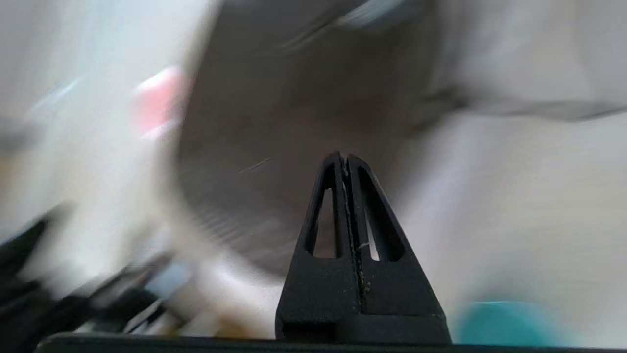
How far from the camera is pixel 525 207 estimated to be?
1.236 ft

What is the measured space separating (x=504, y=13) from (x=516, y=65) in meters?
0.07

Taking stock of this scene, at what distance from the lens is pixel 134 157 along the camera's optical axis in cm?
69.9

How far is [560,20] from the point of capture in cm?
38.0

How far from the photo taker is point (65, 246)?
2.569ft

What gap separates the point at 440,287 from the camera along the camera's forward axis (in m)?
0.40

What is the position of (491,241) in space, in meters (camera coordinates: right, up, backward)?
(0.217, -0.079, -0.387)

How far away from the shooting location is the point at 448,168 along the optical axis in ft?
1.37

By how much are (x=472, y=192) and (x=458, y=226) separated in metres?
0.05

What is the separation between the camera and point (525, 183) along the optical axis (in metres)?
0.38

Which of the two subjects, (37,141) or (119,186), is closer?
(119,186)

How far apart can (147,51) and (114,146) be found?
0.788 ft

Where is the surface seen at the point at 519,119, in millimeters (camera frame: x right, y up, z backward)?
(257, 73, -394)

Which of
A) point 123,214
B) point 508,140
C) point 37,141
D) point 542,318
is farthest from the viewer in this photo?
point 37,141

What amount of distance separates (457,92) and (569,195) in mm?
182

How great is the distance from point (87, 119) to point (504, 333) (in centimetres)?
97.6

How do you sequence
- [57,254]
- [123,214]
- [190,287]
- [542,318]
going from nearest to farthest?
[542,318] → [190,287] → [123,214] → [57,254]

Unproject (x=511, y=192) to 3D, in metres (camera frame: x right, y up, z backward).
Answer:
(0.242, -0.019, -0.386)

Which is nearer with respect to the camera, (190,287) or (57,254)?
(190,287)

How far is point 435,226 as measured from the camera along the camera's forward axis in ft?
1.36

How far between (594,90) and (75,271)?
102.9cm

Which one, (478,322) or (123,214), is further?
(123,214)

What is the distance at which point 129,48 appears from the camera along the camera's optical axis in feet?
2.57
